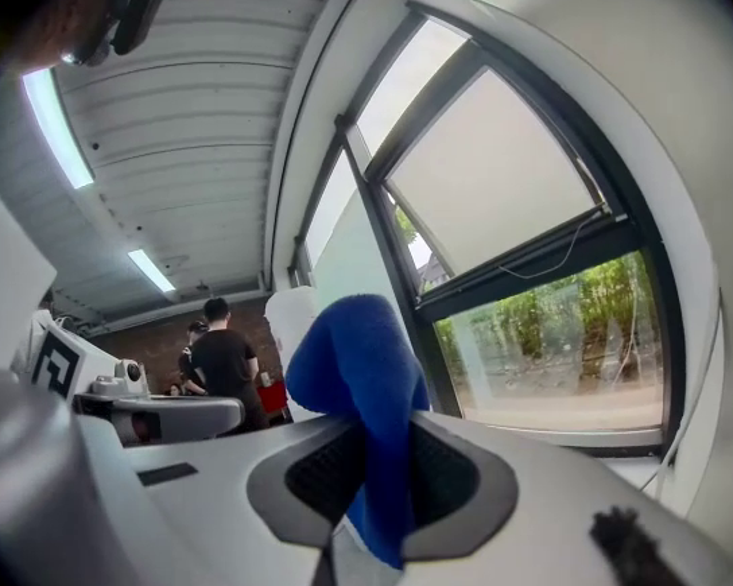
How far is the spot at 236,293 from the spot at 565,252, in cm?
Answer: 447.2 centimeters
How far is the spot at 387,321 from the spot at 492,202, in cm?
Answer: 91.9 centimeters
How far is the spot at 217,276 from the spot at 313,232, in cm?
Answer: 235.1 centimeters
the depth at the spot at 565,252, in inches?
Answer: 15.4 inches
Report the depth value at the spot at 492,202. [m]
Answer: 0.741 meters
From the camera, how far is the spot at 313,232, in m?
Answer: 2.324 meters
